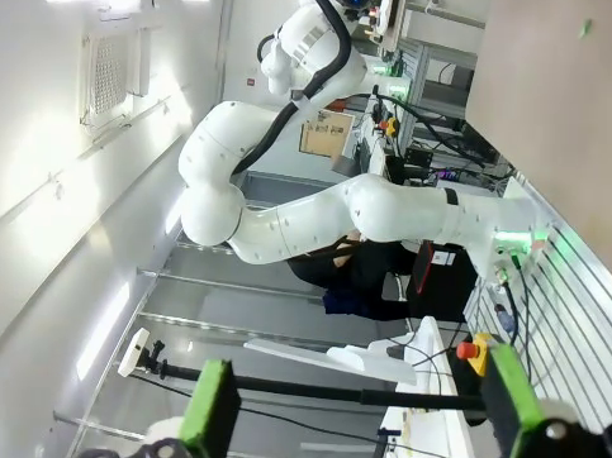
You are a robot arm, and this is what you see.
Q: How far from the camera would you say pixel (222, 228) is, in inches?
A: Estimated at 33.0 in.
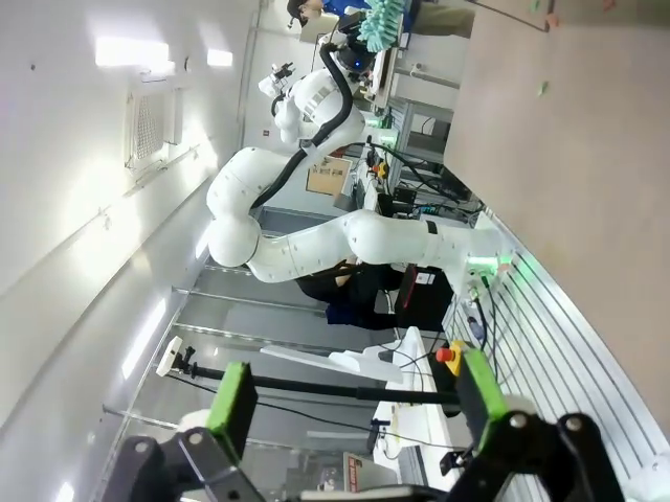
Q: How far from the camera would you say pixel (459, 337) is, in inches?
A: Estimated at 41.7 in.
